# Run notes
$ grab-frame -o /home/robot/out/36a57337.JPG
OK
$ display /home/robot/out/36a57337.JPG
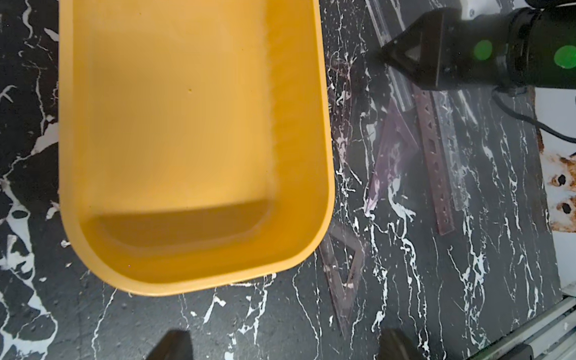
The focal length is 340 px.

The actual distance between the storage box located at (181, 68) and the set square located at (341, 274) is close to 21.9 centimetres.
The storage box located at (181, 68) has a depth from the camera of 24.9 centimetres.
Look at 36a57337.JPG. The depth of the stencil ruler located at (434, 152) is 42.2 centimetres.
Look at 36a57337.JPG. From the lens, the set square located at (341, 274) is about 32.5 centimetres away.
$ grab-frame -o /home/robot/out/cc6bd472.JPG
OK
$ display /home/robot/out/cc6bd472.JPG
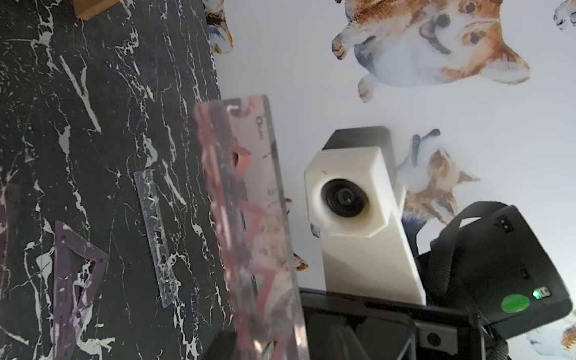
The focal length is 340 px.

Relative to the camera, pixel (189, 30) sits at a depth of 60.6 centimetres.
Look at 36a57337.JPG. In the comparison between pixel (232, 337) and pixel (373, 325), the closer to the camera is pixel (232, 337).
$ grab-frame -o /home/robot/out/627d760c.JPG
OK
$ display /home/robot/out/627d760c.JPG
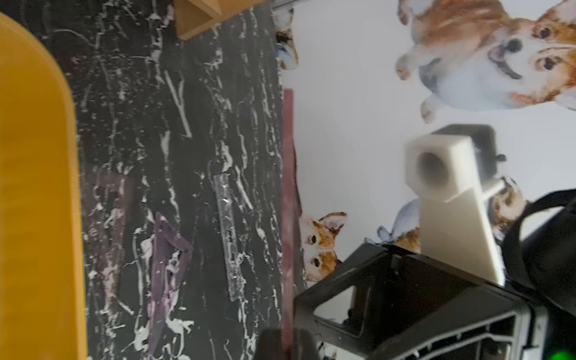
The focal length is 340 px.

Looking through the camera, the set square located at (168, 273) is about 36.5 centimetres away.
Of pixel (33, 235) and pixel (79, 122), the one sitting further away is pixel (79, 122).
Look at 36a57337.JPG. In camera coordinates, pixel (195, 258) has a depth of 23.1 centimetres.
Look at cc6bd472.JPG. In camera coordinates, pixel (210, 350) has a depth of 8.5 centimetres.
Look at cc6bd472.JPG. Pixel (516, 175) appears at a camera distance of 59.3 centimetres.
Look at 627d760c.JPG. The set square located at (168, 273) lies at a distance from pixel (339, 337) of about 21.1 centimetres.
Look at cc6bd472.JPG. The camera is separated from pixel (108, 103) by 38.9 centimetres.
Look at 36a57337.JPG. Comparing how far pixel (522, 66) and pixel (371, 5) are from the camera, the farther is pixel (371, 5).
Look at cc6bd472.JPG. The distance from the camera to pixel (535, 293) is 20.5 centimetres.
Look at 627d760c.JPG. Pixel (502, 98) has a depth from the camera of 61.8 centimetres.
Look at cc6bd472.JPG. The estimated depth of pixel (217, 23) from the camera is 73.4 centimetres.
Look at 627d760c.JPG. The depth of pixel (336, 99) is 74.1 centimetres.
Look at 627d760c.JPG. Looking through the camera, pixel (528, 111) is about 60.2 centimetres away.
